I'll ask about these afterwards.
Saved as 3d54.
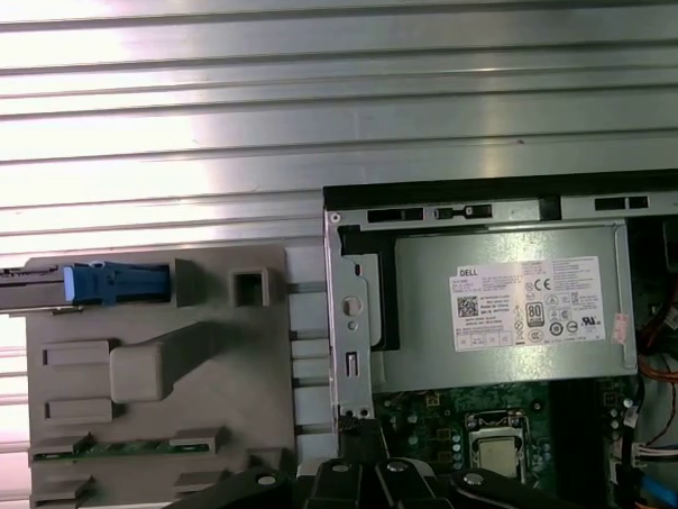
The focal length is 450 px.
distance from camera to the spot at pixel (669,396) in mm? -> 361 mm
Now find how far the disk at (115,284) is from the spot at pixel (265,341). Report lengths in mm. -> 147 mm
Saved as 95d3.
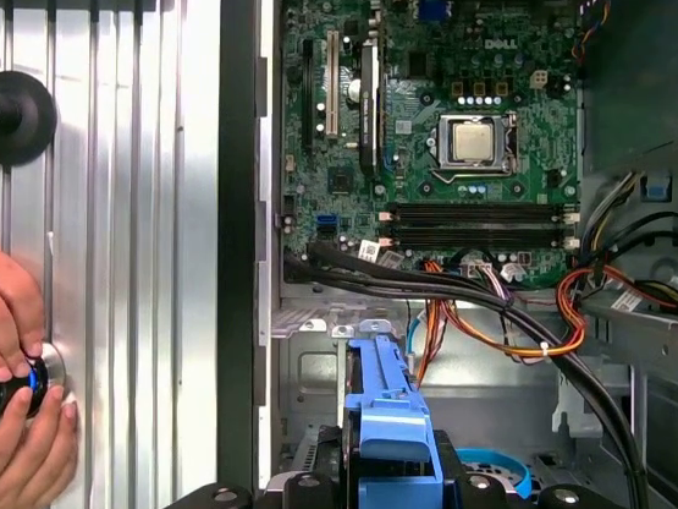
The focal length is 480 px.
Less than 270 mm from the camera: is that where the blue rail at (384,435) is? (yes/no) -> yes
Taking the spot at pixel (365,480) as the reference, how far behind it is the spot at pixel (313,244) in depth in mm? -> 241 mm
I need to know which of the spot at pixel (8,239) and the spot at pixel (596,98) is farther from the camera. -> the spot at pixel (8,239)
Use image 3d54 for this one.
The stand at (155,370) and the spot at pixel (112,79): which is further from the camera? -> the spot at pixel (112,79)
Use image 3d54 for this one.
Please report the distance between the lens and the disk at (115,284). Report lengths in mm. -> 251 mm
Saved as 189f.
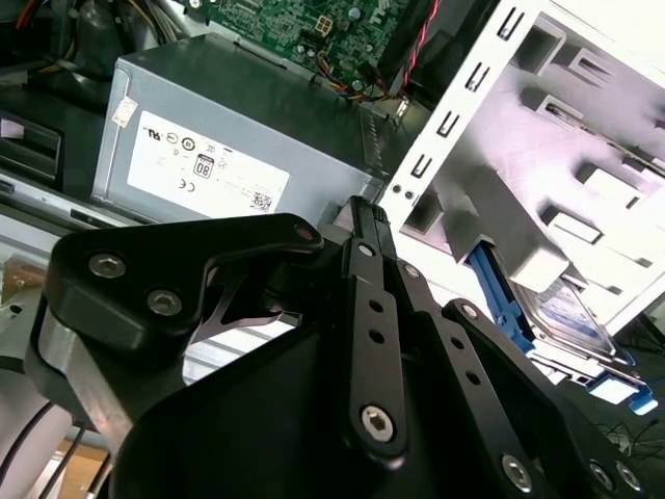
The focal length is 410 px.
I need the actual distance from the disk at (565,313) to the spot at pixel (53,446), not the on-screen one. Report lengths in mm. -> 497 mm
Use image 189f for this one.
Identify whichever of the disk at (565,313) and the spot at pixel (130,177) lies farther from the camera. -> the disk at (565,313)
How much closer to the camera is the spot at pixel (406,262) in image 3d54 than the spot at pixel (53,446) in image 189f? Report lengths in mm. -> 191 mm
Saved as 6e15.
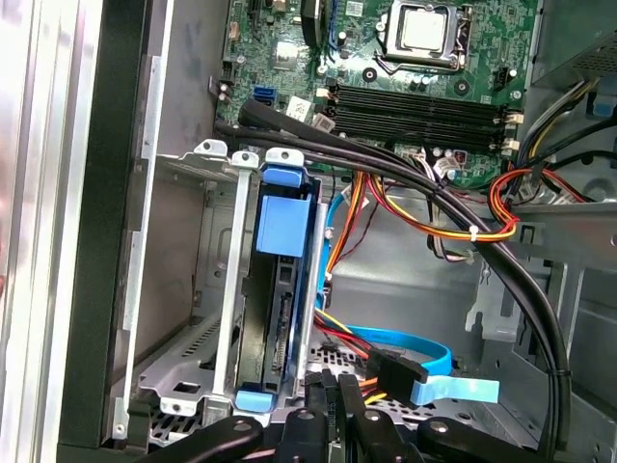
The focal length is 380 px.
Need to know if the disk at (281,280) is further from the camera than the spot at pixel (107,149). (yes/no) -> yes
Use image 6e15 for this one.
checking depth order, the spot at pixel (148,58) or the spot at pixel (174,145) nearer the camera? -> the spot at pixel (148,58)
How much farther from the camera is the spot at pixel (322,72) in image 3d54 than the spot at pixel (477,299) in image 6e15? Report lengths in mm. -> 116 mm
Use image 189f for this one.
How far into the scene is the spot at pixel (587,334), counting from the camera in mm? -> 306 mm
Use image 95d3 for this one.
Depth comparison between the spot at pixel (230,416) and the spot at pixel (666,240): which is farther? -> the spot at pixel (666,240)
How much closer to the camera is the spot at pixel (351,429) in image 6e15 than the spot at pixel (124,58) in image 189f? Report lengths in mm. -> 75 mm
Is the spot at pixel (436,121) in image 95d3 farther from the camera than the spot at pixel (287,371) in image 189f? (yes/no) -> yes
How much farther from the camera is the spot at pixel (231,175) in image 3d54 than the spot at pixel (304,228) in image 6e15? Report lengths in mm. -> 205 mm
